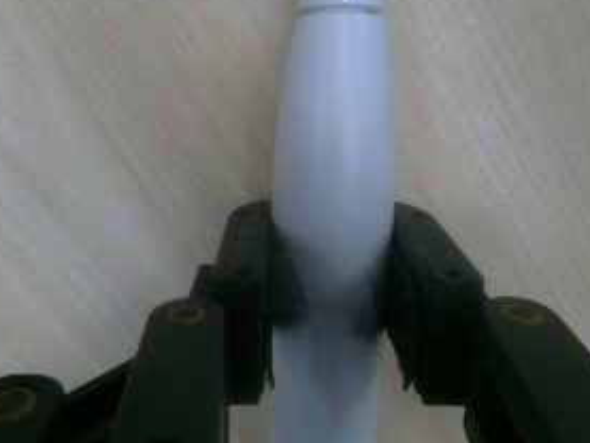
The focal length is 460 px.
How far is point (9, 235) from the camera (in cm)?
11.1
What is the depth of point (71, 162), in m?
0.106
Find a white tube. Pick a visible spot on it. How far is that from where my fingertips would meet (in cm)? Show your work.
Where the fingertips would meet: pixel (319, 233), depth ≈ 11.2 cm
White tube: pixel (331, 197), depth ≈ 8.3 cm
Forward = object depth - fingertip depth = 8.3 - 11.2 = -2.9 cm
Right of the fingertips ≈ 0.0 cm
Down from the fingertips ≈ -0.8 cm
Total distance = sqrt(forward^2 + right^2 + down^2) = sqrt((-2.9)^2 + 0.0^2 + (-0.8)^2) = 3.0 cm
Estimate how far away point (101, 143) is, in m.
0.105
